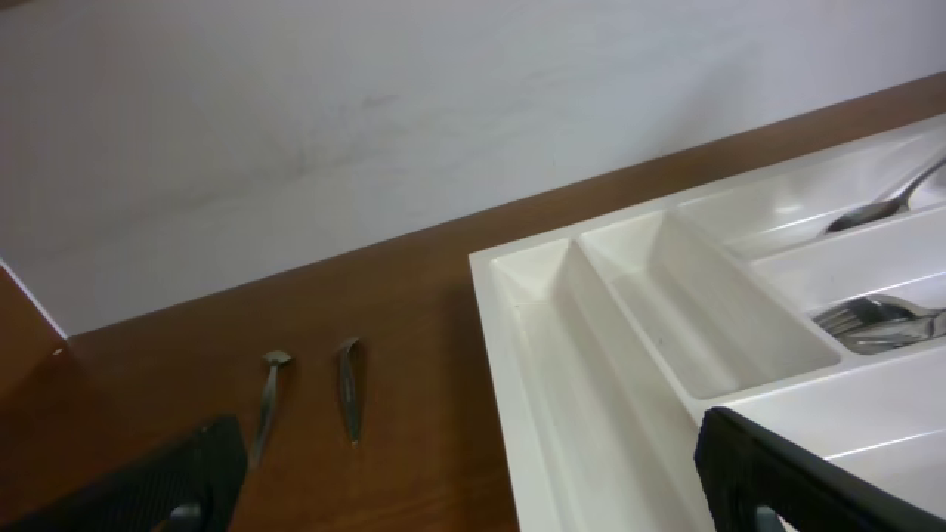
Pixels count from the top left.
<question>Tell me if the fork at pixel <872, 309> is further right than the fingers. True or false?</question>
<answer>True</answer>
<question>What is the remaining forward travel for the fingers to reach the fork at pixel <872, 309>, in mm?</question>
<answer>186 mm from the fingertips.</answer>
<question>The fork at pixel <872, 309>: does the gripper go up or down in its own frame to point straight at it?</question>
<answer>Move the gripper down.</answer>
